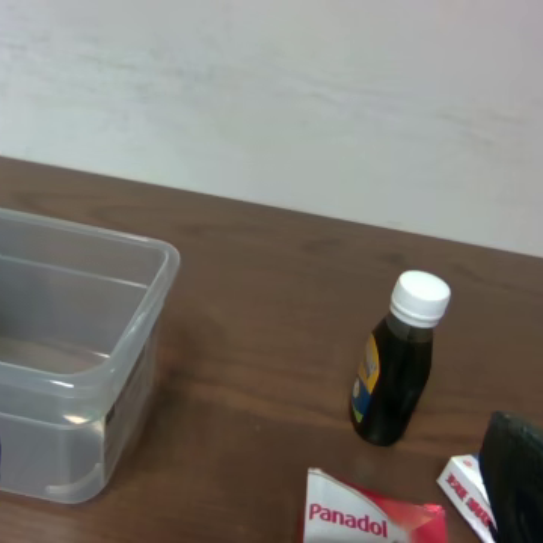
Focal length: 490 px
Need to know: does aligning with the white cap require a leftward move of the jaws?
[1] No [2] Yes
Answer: 1
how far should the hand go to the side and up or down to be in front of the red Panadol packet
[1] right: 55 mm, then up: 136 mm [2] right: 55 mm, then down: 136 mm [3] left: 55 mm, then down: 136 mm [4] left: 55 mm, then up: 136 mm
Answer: 2
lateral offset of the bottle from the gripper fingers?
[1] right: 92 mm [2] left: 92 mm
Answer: 1
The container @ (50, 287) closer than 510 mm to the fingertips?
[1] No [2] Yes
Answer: 2
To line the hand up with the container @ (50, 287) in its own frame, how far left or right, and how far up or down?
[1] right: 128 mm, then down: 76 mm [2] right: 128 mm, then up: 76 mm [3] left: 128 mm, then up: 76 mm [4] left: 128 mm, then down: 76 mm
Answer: 4
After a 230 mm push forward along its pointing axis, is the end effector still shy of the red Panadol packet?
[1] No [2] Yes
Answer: 1
